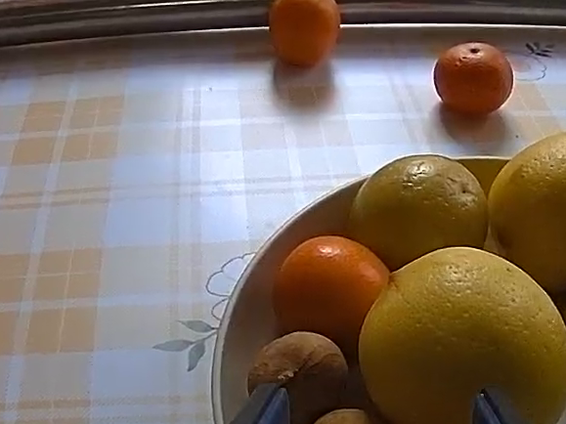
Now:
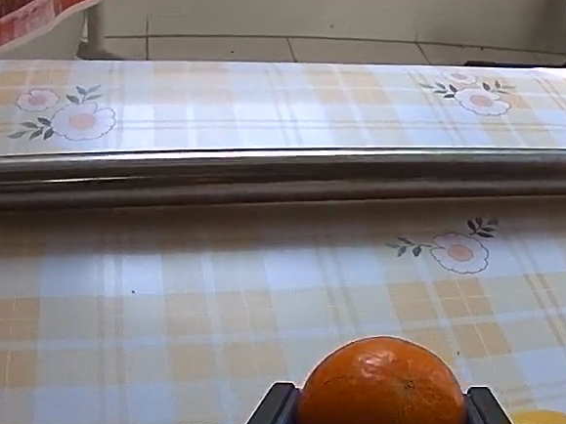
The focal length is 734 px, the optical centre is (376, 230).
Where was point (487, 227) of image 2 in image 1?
[544, 49]
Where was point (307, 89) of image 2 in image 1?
out of view
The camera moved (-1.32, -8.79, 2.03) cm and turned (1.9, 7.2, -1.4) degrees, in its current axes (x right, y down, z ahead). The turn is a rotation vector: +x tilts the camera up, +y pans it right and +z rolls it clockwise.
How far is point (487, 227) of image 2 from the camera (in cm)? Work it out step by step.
In image 1: (544, 49)
Lens distortion: too large to triangulate
Depth ≈ 40.1 cm
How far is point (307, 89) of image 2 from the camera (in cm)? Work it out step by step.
In image 1: out of view, so can't triangulate
Depth ≈ 47.8 cm
